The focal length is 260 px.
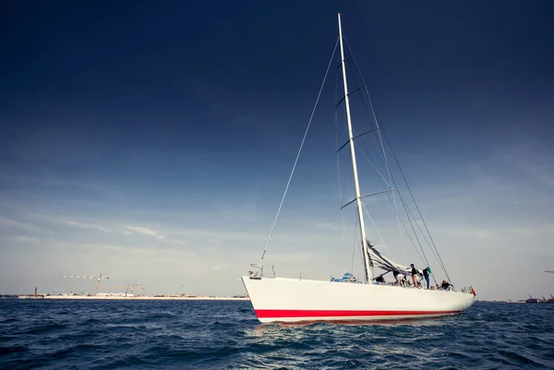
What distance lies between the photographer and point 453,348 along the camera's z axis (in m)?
9.48

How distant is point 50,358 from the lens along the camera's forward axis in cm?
773

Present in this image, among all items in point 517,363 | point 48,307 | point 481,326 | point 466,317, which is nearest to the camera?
point 517,363

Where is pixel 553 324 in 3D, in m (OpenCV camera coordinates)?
(19.91, 10.00, 18.36)

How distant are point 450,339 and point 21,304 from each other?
219 feet

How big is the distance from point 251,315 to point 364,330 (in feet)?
48.1

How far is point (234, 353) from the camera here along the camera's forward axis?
8.52 metres

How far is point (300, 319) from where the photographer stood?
1298 cm

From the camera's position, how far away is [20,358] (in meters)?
7.59

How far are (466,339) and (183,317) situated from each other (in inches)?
807

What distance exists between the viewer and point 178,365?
7199 mm

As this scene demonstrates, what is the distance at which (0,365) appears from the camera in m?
6.82

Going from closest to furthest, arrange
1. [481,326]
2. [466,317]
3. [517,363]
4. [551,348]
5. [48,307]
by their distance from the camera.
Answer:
[517,363]
[551,348]
[481,326]
[466,317]
[48,307]

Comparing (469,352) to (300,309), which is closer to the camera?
(469,352)

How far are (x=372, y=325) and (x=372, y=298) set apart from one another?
136 cm

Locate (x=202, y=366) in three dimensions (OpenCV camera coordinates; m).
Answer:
(-2.07, 5.06, 7.11)

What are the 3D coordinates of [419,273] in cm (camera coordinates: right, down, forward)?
(974, 602, 1741)

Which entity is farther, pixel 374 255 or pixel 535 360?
pixel 374 255

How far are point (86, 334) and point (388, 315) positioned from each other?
51.4ft

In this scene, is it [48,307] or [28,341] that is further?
[48,307]

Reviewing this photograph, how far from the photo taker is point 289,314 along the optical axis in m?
12.8

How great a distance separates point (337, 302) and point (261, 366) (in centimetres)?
703

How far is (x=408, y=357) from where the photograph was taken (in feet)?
26.6
